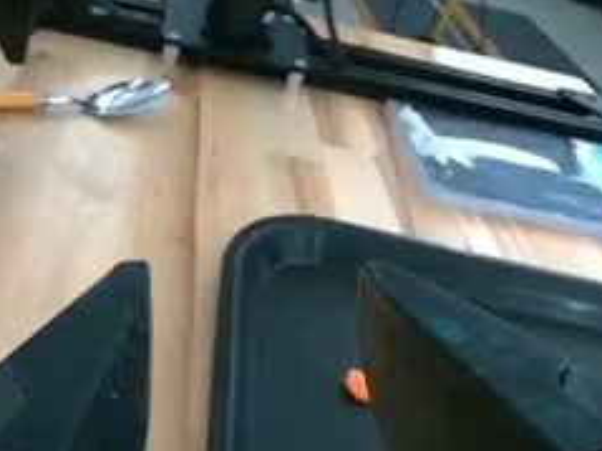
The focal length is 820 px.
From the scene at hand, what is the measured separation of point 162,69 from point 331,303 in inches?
11.11

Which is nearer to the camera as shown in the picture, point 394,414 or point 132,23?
point 394,414

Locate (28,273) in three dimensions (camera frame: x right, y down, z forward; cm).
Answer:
(-14.1, 2.5, 41.1)

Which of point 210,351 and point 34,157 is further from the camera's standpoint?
point 34,157

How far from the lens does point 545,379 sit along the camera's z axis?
0.076m

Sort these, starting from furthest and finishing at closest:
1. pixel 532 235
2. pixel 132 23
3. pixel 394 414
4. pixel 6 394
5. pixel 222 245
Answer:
pixel 132 23 → pixel 532 235 → pixel 222 245 → pixel 394 414 → pixel 6 394

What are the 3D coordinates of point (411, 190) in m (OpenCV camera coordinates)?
(0.078, -0.027, 0.610)

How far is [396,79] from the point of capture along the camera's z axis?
0.740 metres

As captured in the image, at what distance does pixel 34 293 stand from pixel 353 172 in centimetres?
27.6

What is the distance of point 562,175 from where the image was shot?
0.688 meters

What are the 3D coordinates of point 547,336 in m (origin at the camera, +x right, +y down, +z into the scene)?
(0.142, 0.064, 0.510)

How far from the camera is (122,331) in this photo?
0.270 feet

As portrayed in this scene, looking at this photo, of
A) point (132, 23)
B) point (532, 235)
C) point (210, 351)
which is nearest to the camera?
point (210, 351)

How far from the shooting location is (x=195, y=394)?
0.385 meters

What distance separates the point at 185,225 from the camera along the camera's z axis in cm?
48.9

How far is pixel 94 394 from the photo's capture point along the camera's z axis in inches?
2.78

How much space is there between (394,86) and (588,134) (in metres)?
0.185

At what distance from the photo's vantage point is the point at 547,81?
2.779 ft

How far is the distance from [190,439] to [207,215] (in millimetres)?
173

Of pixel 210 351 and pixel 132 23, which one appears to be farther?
pixel 132 23

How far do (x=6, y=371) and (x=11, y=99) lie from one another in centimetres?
50.2

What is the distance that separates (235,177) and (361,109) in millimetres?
192

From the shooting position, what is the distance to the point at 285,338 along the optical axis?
43.3 cm
